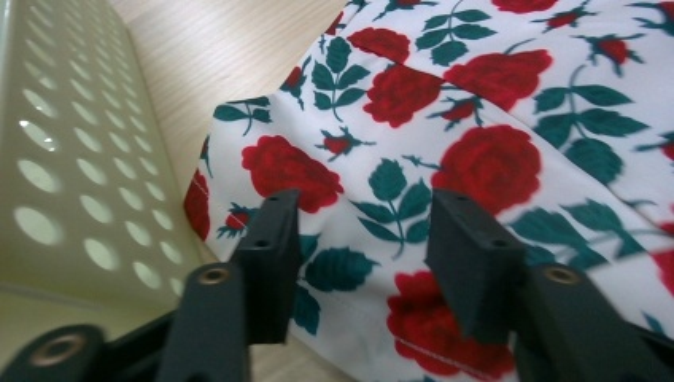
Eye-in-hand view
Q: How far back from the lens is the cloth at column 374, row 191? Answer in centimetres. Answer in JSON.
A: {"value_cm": 11.2}
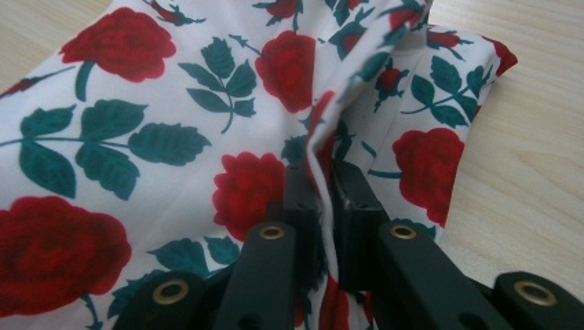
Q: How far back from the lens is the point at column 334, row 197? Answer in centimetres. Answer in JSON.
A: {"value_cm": 8.8}
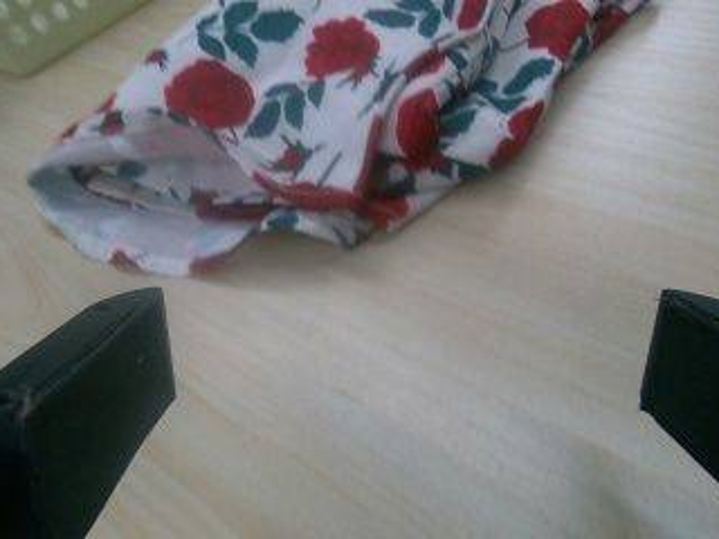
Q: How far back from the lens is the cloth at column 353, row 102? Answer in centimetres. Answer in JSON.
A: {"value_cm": 16.2}
